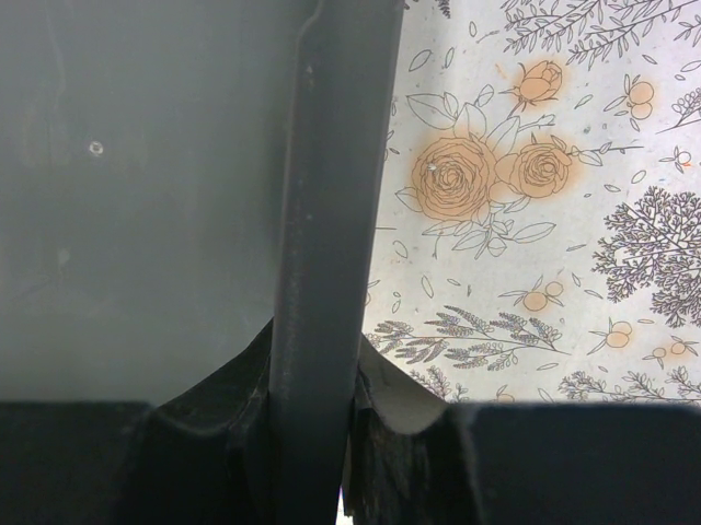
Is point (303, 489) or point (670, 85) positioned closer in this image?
point (303, 489)

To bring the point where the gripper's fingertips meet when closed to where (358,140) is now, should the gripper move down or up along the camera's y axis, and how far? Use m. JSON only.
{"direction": "up", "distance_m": 0.039}

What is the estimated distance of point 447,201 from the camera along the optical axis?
0.240 meters

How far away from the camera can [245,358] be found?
0.338 ft

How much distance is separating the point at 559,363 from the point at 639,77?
14.4 cm

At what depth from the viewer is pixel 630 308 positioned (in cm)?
25.1

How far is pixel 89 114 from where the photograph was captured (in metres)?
0.237

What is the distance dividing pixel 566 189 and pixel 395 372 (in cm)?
17.7

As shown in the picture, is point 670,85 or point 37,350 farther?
point 37,350

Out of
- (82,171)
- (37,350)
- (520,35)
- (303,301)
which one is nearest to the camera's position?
(303,301)

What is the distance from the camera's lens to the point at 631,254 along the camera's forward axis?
243mm

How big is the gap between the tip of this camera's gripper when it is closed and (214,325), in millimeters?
135

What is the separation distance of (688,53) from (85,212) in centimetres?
30.4

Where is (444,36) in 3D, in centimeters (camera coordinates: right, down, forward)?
(4.2, -10.3, 22.0)

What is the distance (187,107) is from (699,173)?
0.246 metres

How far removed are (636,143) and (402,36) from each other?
12.0 cm

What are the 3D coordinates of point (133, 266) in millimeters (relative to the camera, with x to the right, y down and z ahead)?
(-123, 2, 259)

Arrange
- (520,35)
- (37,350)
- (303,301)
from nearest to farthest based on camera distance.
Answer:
1. (303,301)
2. (520,35)
3. (37,350)

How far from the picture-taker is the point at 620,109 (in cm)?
22.5

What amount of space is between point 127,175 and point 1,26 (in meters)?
0.096

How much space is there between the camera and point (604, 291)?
249mm

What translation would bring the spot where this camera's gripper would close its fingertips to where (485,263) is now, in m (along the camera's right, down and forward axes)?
(0.081, -0.020, 0.099)

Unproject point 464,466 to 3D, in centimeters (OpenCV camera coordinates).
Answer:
(1.0, 1.8, 4.3)

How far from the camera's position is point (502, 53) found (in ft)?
0.725

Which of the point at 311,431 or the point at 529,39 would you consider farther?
the point at 529,39

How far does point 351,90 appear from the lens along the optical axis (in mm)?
73

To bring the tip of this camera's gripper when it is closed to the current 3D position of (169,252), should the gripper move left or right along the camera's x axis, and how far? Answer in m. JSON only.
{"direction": "left", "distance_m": 0.088}
